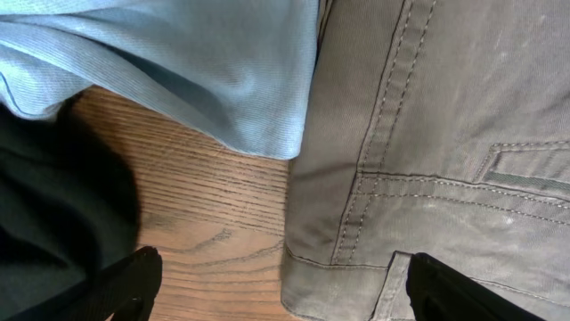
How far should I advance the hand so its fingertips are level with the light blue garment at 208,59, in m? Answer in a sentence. The approach-axis offset between the TCP and the light blue garment at 208,59 is 0.040 meters.
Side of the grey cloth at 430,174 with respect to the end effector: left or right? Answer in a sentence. Measured against the claw, the grey cloth at 430,174 lies right.
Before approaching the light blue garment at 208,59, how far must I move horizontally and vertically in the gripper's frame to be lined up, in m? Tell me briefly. Shift 0.027 meters to the left and 0.059 meters up.
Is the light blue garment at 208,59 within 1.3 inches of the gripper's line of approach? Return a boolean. False
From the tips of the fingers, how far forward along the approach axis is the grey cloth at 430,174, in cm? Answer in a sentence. The approach depth from the fingertips to the grey cloth at 430,174 is about 4.1 centimeters.
